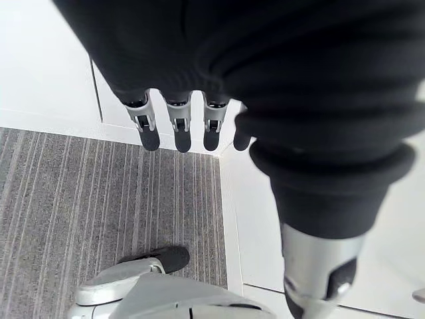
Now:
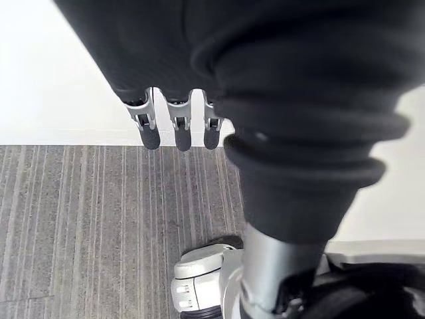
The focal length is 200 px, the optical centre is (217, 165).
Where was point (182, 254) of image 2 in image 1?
[117, 263]
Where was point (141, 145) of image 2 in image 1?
[92, 137]
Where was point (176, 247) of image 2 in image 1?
[112, 254]
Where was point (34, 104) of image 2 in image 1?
out of view
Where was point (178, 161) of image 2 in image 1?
[130, 160]
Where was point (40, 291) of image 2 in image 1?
out of view
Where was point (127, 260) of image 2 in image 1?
[50, 265]
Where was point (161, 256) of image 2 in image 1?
[92, 263]
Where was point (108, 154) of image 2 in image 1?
[48, 143]
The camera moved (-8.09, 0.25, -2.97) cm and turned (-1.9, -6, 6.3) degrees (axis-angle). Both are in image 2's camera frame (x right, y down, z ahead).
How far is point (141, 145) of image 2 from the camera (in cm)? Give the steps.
In image 1: (92, 137)
Lens distortion: small
Corrected for the turn = (92, 137) rotated by (1.9, 6, -6.3) degrees = (116, 144)
Disparity in x = 116 − 141 = -25 px
Pixels from centre = 116 − 217 = -101 px
Depth = (focal length × move right − pixels from centre × move ahead) ÷ disparity = (200 × (-8.09) − (-101) × (-2.97)) ÷ (-25) = (-1618 − 299.97) ÷ (-25) = -1917.97 ÷ (-25) = 76.7 cm
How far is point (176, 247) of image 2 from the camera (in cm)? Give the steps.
In image 1: (112, 254)
Lens distortion: small
Corrected for the turn = (112, 254) rotated by (1.9, 6, -6.3) degrees = (148, 252)
Disparity in x = 148 − 176 = -28 px
Pixels from centre = 148 − 217 = -69 px
Depth = (focal length × move right − pixels from centre × move ahead) ÷ disparity = (200 × (-8.09) − (-69) × (-2.97)) ÷ (-28) = (-1618 − 204.93) ÷ (-28) = -1822.93 ÷ (-28) = 65.1 cm
